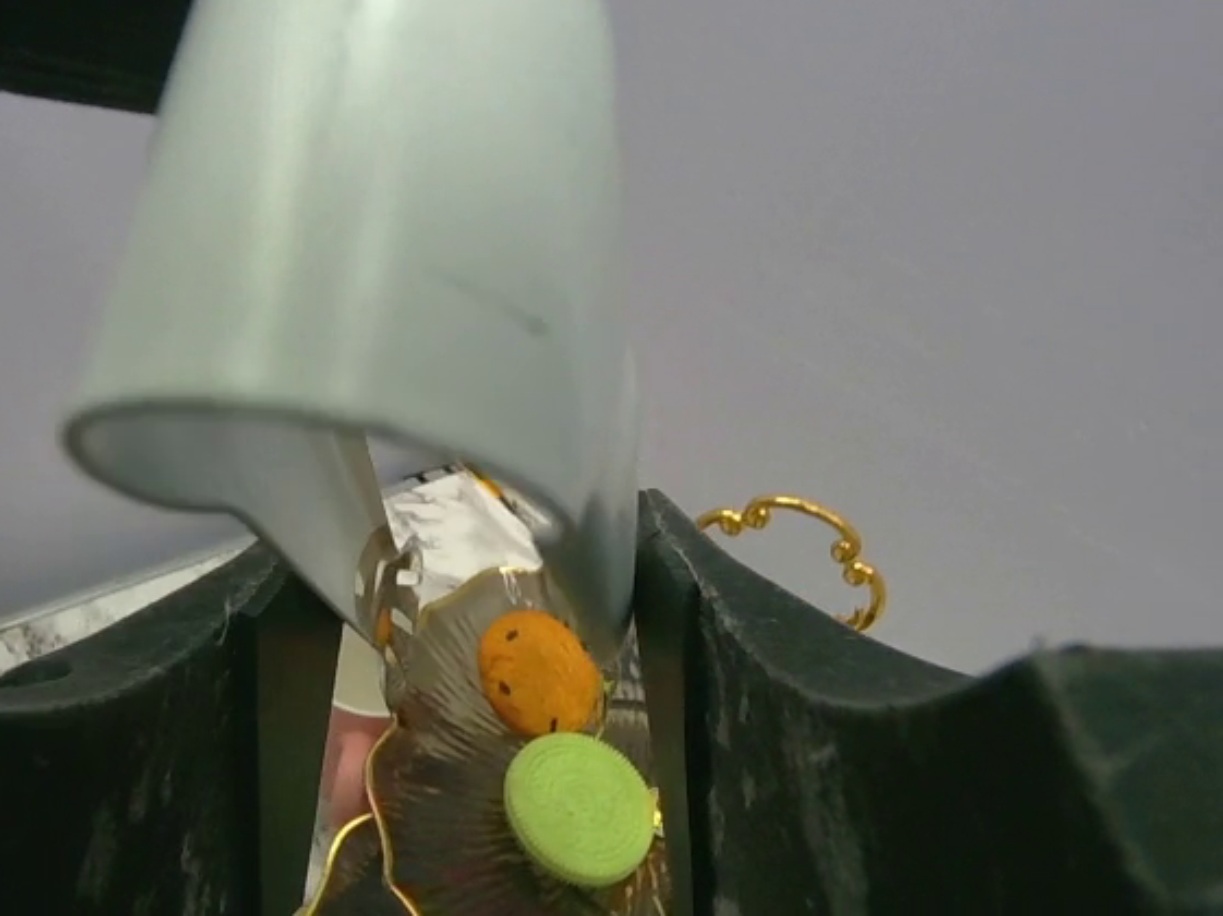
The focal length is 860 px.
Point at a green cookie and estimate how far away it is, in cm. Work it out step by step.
Location: (580, 808)
Endpoints: (521, 750), (638, 867)
Size in the image = √((638 − 521)² + (867 − 750)²) = 165 px
True size ≈ 4.4 cm
Depth = focal length × true size / size in the image = 860 × 4.4 / 165 = 22.9 cm
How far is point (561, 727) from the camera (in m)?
0.263
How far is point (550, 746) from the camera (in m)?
0.254
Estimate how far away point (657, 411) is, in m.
0.634
